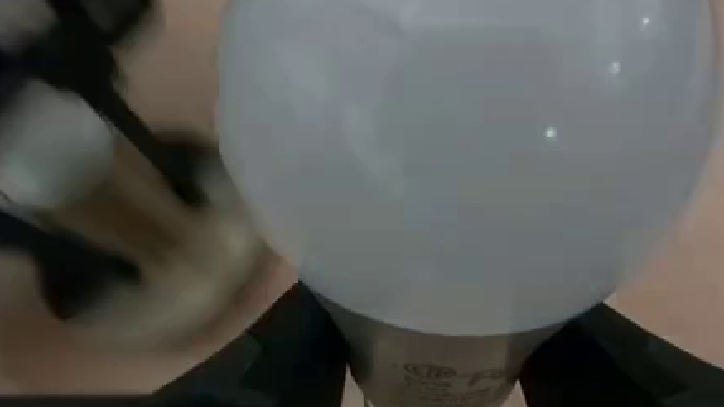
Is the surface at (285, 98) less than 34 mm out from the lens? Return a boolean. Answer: false
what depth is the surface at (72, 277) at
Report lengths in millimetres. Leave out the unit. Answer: 248
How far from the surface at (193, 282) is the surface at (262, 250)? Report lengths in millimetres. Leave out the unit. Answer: 33
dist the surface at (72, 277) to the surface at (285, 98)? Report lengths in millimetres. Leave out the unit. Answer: 231
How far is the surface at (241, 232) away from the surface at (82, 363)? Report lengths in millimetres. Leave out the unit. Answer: 87
